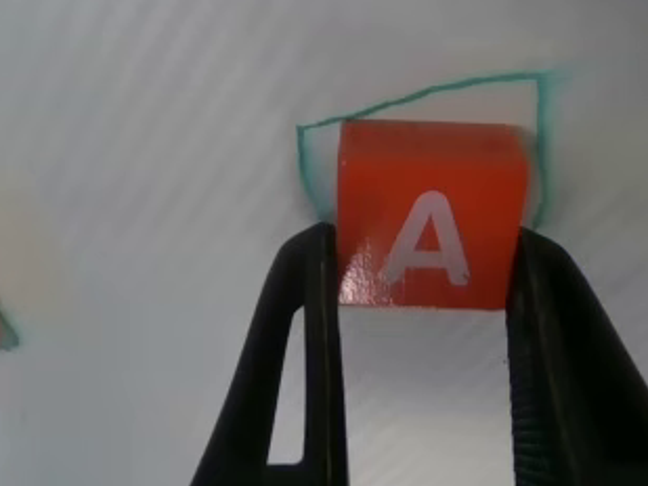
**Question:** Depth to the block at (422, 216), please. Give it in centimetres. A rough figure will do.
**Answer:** 11cm

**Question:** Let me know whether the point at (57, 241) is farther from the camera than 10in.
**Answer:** No

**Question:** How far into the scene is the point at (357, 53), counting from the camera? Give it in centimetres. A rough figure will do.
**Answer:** 11cm

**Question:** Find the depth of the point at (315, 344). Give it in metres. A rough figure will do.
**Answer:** 0.10m

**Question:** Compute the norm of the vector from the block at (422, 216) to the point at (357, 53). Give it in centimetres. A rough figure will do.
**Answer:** 3cm

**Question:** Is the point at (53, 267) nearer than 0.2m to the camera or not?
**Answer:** Yes

